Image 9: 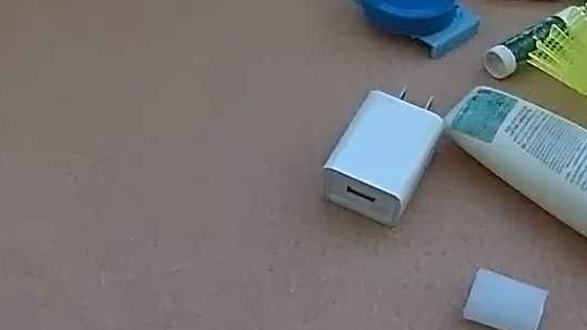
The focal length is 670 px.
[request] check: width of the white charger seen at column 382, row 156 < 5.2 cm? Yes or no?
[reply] yes
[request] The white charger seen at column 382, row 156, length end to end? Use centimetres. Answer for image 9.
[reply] about 5.2 cm
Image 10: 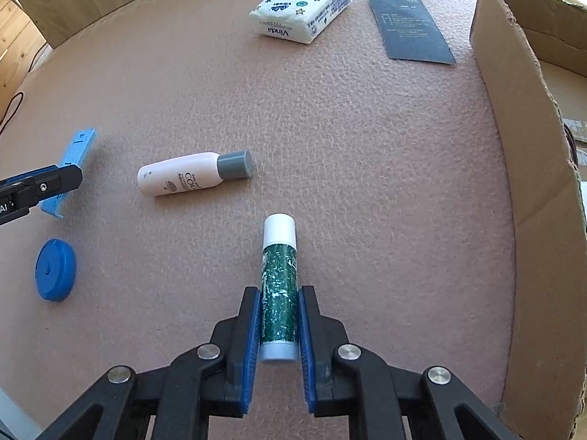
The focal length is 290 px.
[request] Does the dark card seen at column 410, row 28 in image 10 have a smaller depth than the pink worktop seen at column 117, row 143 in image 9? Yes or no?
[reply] yes
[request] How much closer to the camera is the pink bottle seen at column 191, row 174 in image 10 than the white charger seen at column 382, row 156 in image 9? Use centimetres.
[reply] 10.2 cm
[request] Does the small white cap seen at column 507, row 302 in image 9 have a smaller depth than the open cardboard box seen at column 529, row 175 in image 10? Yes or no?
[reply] no
